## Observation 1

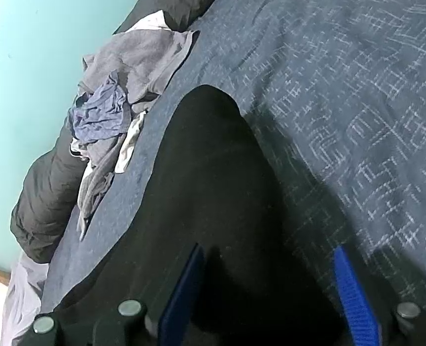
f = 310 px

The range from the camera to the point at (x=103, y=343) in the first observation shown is 6.7 cm.
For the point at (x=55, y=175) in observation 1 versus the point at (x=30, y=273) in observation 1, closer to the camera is the point at (x=55, y=175) in observation 1.
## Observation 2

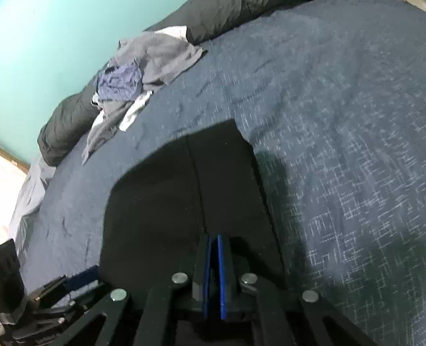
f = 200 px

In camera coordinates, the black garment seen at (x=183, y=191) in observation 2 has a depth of 15.8 cm.
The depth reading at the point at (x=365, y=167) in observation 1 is 14.3 cm.
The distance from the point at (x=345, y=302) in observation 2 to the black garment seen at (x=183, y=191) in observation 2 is 16.1 cm.
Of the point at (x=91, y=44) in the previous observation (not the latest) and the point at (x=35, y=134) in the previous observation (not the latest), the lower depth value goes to the point at (x=91, y=44) in the previous observation (not the latest).
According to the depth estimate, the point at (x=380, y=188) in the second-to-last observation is 13.1 cm from the camera.
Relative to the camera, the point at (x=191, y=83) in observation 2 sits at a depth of 46.2 cm.
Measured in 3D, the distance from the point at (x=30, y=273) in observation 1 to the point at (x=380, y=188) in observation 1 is 146.7 cm.
